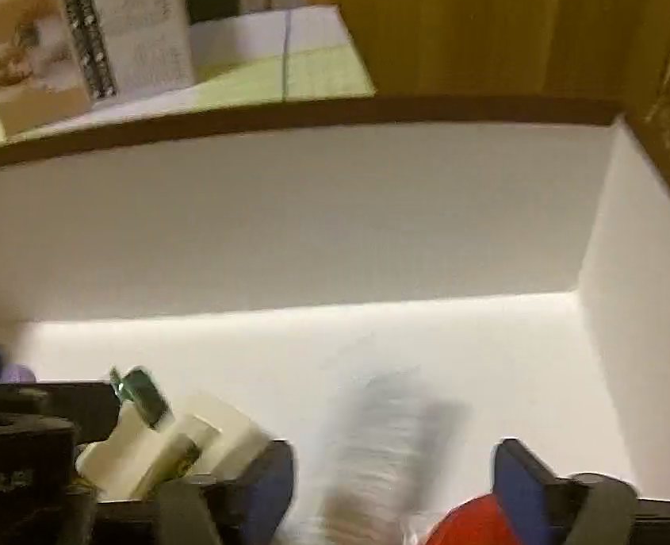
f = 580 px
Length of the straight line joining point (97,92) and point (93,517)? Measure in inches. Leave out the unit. 18.6
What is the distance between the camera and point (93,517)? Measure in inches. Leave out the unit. 3.3
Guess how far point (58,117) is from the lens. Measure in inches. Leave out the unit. 18.9
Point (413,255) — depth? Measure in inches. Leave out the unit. 11.2
